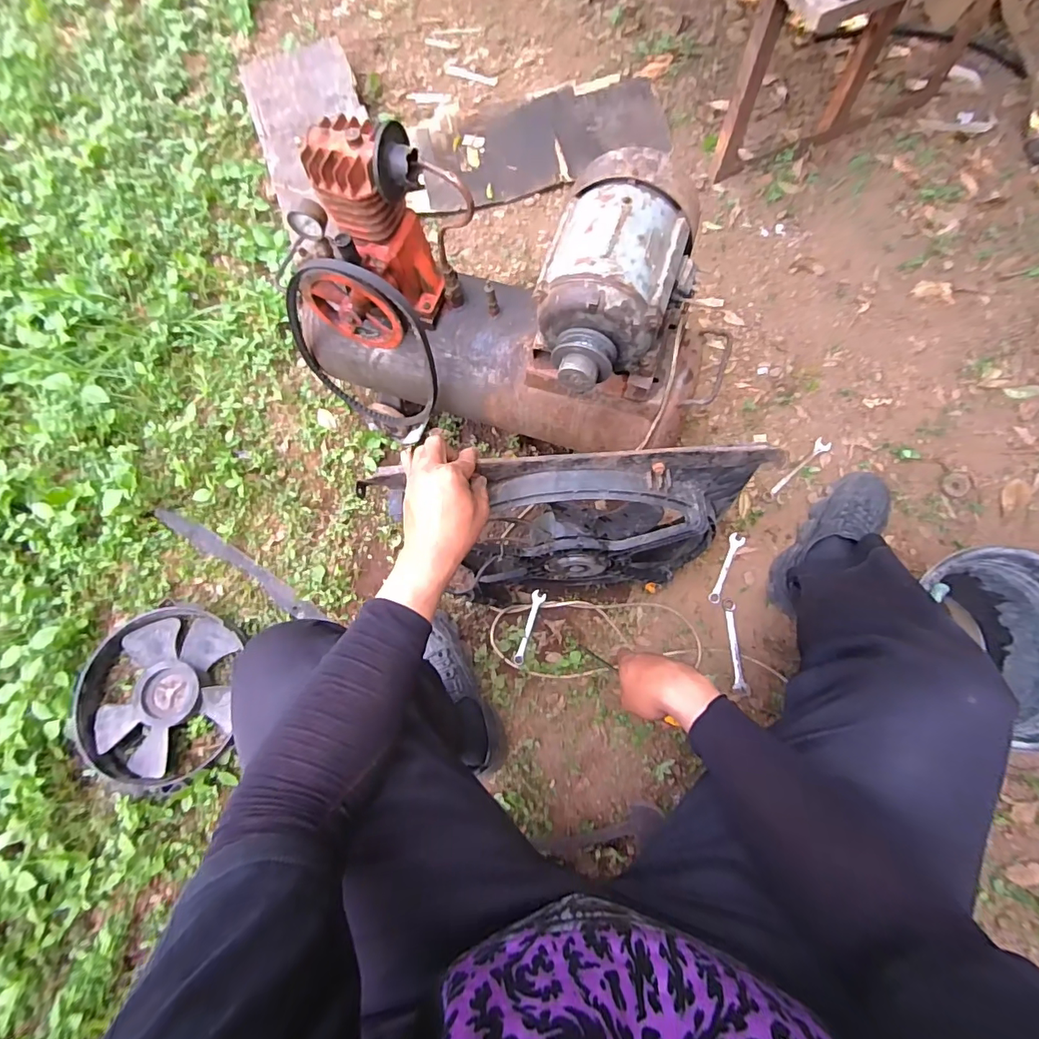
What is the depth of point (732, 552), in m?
0.933
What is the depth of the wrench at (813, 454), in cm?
96.5
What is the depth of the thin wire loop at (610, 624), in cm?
89.5
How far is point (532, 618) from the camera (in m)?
0.903
